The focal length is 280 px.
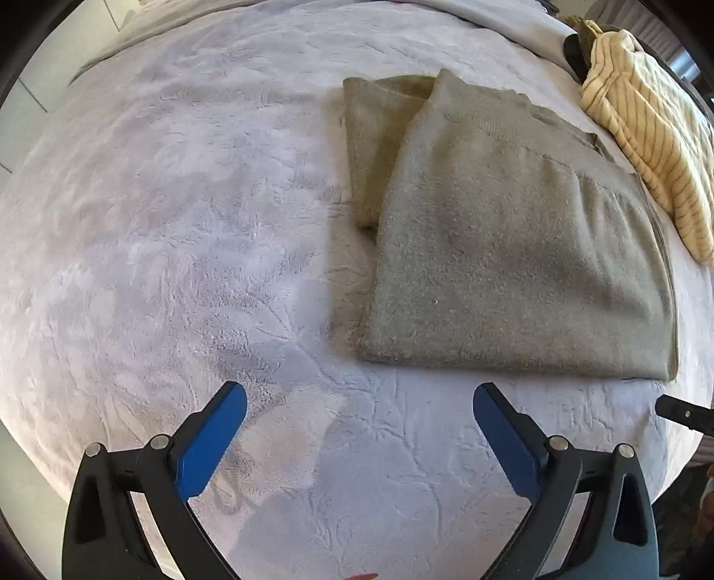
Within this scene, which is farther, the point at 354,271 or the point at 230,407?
the point at 354,271

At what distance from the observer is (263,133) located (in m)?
0.18

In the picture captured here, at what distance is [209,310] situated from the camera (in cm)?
14.9

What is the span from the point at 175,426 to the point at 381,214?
0.625ft

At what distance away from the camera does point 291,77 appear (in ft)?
0.63

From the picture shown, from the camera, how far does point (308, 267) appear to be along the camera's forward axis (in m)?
0.16

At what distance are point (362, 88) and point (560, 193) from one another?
202 mm

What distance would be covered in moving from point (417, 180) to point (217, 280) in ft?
0.49

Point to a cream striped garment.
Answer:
(647,134)

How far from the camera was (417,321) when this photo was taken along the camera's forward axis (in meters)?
0.16

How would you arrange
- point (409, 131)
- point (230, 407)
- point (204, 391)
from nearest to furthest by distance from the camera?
point (230, 407)
point (204, 391)
point (409, 131)

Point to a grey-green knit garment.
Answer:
[513, 250]

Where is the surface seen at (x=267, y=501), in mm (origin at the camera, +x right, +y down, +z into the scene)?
(-53, 116, 124)

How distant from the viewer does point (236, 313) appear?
151mm

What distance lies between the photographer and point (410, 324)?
158 millimetres

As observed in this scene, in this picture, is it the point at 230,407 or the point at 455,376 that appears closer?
the point at 230,407

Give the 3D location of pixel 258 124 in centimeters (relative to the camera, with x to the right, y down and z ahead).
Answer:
(-8.2, -14.8, 18.1)

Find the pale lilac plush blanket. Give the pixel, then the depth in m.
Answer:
(179, 223), 0.158 m

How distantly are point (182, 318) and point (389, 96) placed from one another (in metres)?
0.25

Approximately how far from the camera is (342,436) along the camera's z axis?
0.459ft
